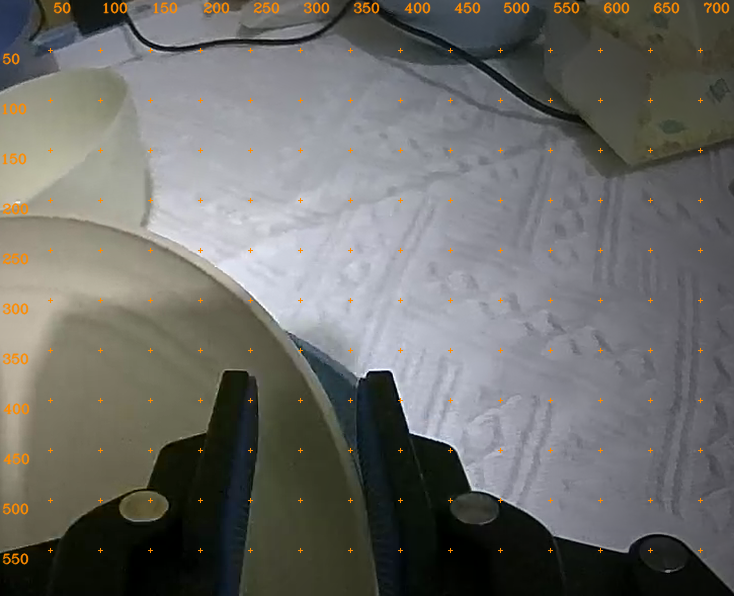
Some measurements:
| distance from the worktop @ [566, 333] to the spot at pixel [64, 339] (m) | 0.151 |
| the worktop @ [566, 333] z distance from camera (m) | 0.193 |
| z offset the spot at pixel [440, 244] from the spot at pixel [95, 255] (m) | 0.073 |
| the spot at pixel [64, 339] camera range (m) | 0.160 |
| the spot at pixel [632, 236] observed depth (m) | 0.216 |
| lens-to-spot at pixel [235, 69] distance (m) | 0.365 |
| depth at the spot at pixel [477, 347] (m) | 0.196 |
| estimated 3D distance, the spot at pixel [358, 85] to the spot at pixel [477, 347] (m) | 0.188 |
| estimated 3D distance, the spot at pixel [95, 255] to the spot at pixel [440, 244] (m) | 0.125 |
